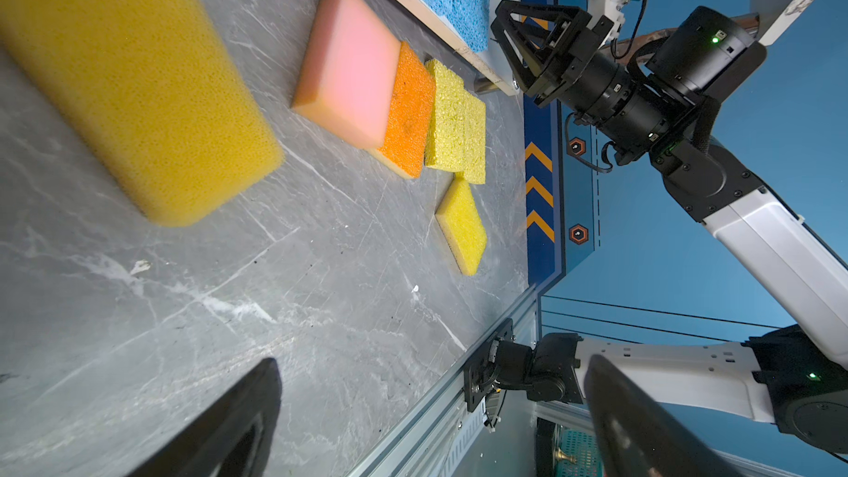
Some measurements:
Ignoring left-right and up-down, how far ahead of the fingers along the gripper's axis is the yellow sponge at <130, 67>?
around 0.087 m
Test item: indicate whether the yellow sponge at <130, 67> is located left or right of the gripper.
left
Up-down offset from the TCP line to the yellow sponge at <130, 67>, per the wrist camera?
0.074 m up
